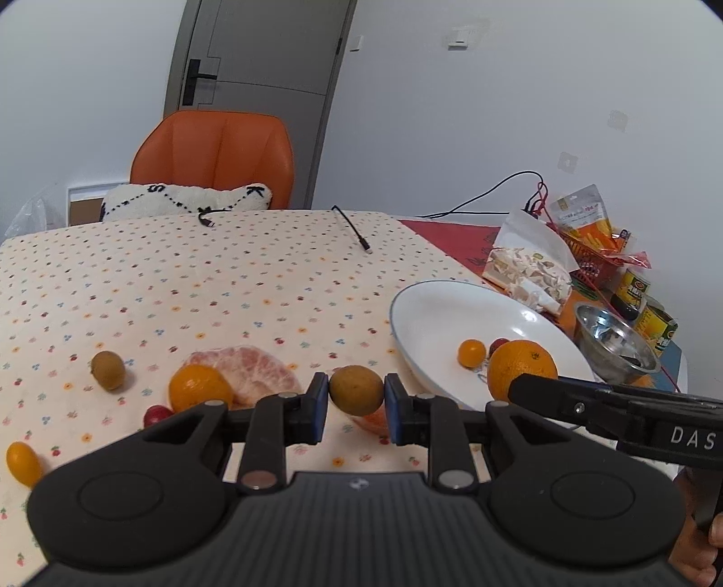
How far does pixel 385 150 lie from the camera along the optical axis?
1.356 meters

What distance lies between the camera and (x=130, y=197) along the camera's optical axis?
69.2 cm

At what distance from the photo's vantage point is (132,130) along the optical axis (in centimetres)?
116.7

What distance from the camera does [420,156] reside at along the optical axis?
1.197 m

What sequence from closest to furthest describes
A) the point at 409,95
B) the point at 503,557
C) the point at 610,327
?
1. the point at 503,557
2. the point at 610,327
3. the point at 409,95

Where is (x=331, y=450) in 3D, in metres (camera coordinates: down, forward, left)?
(0.093, 0.195, 0.017)

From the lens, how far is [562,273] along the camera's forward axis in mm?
434

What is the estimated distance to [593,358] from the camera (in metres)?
0.320

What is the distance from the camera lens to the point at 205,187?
0.869 meters

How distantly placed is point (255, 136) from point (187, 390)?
0.876 meters

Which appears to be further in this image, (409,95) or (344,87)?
(344,87)

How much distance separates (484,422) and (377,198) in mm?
1443

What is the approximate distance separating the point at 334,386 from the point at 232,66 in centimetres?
173.4

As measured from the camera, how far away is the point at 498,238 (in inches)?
18.83

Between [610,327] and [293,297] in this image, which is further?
[610,327]

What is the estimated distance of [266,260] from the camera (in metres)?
0.396

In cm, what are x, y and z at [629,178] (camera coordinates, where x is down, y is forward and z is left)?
(-31.3, 59.9, -68.6)

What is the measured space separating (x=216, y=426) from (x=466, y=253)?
0.583 meters

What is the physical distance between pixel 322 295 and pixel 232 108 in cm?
152.8

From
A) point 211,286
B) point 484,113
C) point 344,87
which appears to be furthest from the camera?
point 344,87

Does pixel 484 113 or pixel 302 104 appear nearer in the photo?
pixel 484 113

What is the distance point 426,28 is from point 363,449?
1493mm

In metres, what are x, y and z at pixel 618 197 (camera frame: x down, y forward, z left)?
(-0.265, 0.637, -0.664)
